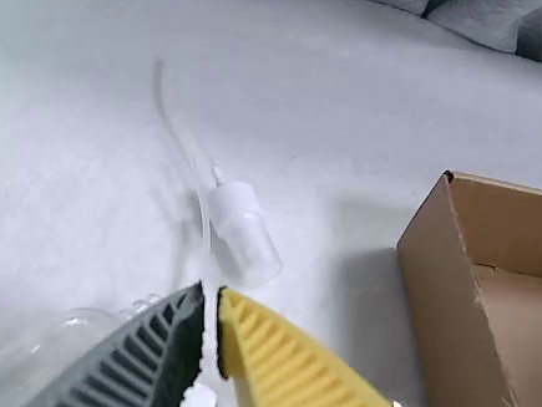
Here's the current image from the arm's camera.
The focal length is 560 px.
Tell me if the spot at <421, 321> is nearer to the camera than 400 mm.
yep
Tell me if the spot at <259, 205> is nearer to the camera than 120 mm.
nope
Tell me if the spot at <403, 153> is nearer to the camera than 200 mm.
nope
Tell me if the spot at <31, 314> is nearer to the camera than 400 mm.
yep
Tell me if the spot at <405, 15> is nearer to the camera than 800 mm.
yep
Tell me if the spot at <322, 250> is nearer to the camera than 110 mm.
nope
